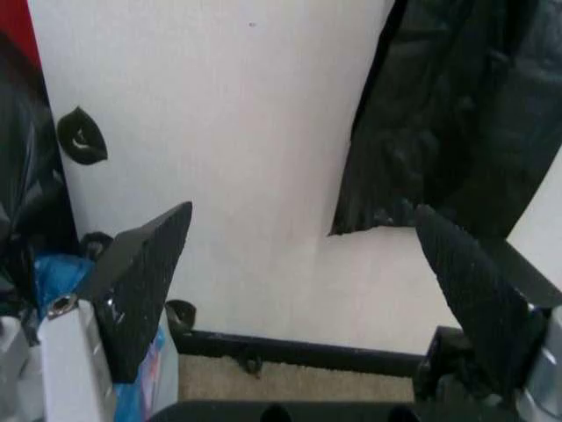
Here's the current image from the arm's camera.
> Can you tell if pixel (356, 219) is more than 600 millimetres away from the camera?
no
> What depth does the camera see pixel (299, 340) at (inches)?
roughly 23.9 inches
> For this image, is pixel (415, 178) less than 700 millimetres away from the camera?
yes
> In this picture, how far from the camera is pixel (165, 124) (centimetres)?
roughly 41.5 centimetres
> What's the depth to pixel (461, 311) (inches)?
roughly 3.7 inches
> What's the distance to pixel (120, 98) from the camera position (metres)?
roughly 0.399 metres
